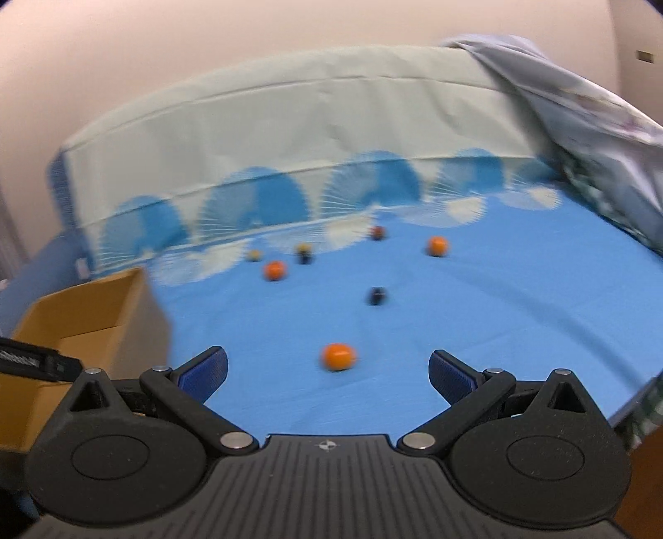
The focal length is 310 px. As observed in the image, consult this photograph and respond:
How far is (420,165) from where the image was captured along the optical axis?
732 mm

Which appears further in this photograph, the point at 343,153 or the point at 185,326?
the point at 343,153

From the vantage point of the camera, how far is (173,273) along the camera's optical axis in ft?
2.173

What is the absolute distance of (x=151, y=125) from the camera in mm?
589

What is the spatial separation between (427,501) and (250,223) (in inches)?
28.92

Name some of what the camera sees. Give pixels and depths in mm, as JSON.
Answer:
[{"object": "orange", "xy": [337, 356], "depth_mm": 389}]

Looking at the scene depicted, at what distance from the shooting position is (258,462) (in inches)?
1.97

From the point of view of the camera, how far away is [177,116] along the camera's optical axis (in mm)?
596

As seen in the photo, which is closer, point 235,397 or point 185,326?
point 235,397

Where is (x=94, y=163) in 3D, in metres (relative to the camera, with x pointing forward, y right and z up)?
(0.584, -0.599, 0.291)

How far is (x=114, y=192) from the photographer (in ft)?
2.034

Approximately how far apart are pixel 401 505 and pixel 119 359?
36.8 cm

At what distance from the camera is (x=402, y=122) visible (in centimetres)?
68.9

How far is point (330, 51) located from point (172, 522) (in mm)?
823

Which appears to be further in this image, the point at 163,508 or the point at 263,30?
the point at 263,30

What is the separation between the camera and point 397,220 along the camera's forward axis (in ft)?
2.322

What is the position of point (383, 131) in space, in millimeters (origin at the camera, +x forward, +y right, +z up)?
(692, 133, 359)

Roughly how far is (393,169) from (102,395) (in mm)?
761
